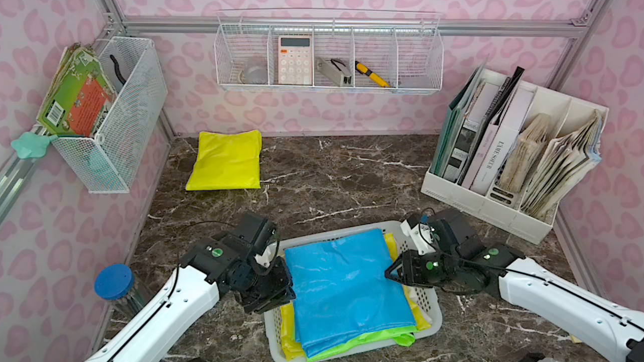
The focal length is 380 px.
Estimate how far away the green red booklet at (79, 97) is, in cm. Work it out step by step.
Real size ~ 17.5 cm
Edges: (61, 136), (97, 58)
Size in the image = sqrt((97 - 61)**2 + (136 - 58)**2) = 86 px
Depth = focal length * real size / size in the image = 380 * 17.5 / 86 = 77.3 cm
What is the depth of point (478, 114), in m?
0.936
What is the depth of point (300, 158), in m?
1.172
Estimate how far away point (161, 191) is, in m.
1.097
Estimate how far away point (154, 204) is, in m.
1.069
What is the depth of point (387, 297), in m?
0.769
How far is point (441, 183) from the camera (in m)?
1.012
